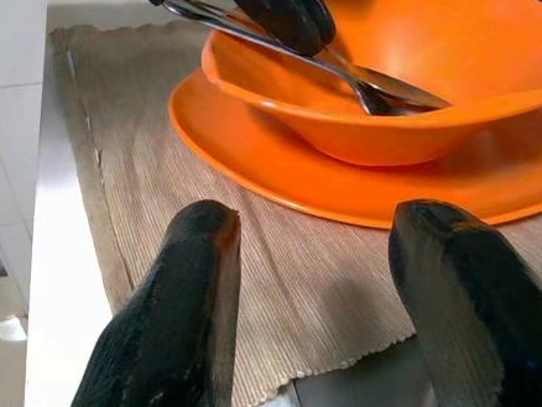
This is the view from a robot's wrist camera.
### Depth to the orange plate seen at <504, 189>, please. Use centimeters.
Around 25.1 centimeters.

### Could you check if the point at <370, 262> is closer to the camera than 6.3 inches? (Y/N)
N

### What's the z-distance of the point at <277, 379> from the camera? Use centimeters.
Depth: 17.0 centimeters.

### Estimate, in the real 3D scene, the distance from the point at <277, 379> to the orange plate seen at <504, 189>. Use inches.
Best guess: 6.2 inches.

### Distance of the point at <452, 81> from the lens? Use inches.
Somewhere near 12.1 inches.

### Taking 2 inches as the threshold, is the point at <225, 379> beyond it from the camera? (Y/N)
Y

